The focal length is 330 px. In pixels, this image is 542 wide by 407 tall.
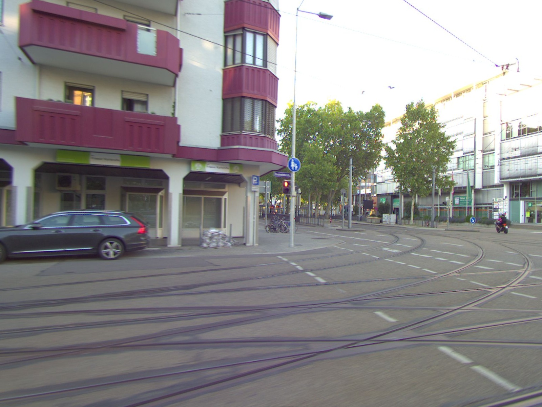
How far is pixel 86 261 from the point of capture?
938 centimetres

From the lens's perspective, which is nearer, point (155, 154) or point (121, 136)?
point (121, 136)

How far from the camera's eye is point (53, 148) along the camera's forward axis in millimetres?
12088

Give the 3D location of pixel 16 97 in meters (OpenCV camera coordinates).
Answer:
(-7.70, -3.09, 10.58)

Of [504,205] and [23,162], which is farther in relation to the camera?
[504,205]

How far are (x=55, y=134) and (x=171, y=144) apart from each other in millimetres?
3492

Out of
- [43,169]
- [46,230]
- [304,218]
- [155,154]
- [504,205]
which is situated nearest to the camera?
[46,230]

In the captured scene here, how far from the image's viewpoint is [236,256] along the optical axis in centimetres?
1063

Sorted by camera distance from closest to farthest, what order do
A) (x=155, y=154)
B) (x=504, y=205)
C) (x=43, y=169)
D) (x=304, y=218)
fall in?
(x=155, y=154), (x=43, y=169), (x=304, y=218), (x=504, y=205)

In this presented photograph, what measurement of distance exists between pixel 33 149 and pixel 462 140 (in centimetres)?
6873

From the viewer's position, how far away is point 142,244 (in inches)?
432

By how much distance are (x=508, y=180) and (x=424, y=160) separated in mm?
25554

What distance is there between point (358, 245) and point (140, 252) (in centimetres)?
873

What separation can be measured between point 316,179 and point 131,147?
30.4m

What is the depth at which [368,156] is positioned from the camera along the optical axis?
5736 cm

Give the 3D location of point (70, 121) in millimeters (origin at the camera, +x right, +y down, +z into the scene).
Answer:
(-6446, -2537, 11174)

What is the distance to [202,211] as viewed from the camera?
739 inches

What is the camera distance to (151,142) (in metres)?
12.1

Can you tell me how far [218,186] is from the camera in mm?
18208

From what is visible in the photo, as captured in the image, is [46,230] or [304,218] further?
[304,218]

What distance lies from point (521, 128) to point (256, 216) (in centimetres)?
5567

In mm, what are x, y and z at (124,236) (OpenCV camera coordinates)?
(-4540, 990, 10639)

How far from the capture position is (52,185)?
15.6 meters
